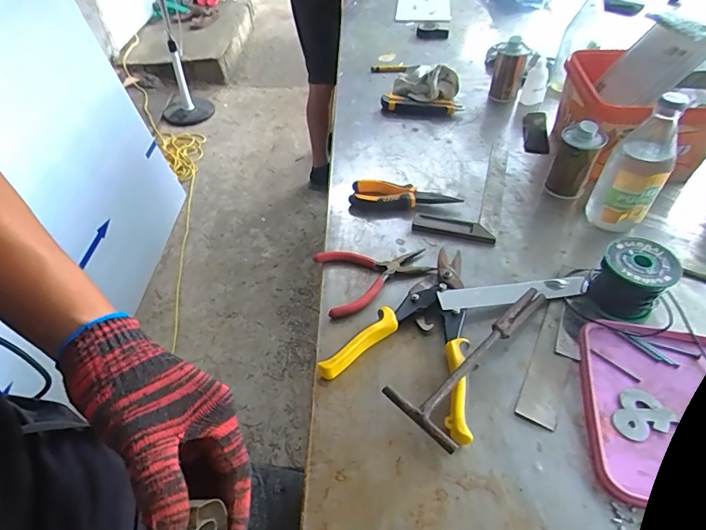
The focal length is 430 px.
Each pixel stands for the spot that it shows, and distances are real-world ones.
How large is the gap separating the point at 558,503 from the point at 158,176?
66.33 inches

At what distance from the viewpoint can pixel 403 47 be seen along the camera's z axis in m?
1.09

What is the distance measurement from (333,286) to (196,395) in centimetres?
29.0

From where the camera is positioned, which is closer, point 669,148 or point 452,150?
point 669,148

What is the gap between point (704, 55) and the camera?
0.59 m

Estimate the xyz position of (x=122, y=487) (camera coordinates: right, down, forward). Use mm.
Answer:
(-188, 181, 343)

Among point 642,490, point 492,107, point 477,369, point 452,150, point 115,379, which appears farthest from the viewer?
point 492,107

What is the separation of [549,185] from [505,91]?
299 mm

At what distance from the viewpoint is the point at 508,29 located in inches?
44.71

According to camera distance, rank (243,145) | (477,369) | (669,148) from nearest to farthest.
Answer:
(477,369)
(669,148)
(243,145)

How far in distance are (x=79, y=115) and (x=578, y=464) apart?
1710 mm

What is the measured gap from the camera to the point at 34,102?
4.570 feet

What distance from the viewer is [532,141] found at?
762 millimetres

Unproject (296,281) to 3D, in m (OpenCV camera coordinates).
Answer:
(-0.203, 0.060, 1.551)

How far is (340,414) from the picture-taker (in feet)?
1.41

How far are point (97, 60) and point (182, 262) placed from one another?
2.449ft

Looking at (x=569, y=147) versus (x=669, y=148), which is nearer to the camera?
(x=669, y=148)

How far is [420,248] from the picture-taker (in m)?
0.58

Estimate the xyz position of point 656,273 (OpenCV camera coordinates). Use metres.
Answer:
(0.312, 0.009, 0.464)

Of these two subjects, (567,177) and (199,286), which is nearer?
(567,177)

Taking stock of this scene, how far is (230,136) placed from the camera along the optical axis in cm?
229.7

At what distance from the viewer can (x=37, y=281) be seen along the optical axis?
275 mm

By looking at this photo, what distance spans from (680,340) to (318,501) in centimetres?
40.8
